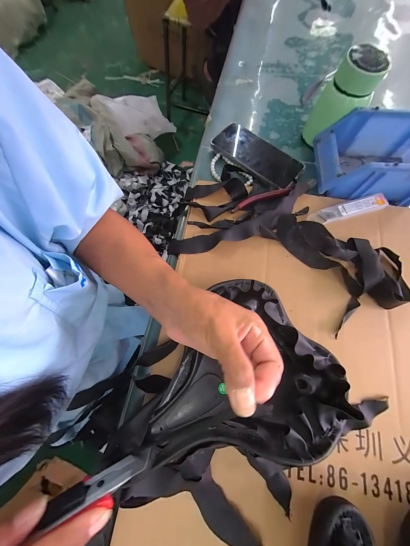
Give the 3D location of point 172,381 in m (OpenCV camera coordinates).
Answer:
(-0.034, 0.114, 0.204)

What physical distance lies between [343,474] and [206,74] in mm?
1815

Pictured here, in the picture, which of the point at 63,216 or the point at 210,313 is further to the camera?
the point at 63,216

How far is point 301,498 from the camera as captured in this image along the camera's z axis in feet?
0.669

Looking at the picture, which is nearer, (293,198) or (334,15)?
(293,198)

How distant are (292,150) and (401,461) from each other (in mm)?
483

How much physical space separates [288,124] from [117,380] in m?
0.619

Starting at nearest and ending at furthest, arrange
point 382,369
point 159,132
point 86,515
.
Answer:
point 86,515 < point 382,369 < point 159,132

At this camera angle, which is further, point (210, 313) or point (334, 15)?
point (334, 15)

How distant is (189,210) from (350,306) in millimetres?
273

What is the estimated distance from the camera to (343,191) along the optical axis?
1.047ft

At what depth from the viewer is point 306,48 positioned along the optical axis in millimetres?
510

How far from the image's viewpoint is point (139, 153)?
1.120 metres

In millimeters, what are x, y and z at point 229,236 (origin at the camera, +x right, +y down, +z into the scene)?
(37, -54, 288)

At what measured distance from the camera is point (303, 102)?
0.425 m

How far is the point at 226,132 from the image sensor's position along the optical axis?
0.365 m

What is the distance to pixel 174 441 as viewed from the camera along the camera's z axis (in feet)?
0.613

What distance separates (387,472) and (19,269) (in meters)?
0.416

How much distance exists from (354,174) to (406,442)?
34.4 cm

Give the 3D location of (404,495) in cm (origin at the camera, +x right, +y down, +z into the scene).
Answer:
(21.1, 23.6, 20.6)

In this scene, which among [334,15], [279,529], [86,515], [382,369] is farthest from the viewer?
[334,15]

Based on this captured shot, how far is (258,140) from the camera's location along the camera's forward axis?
36.1cm

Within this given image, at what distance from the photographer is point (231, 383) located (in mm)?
126
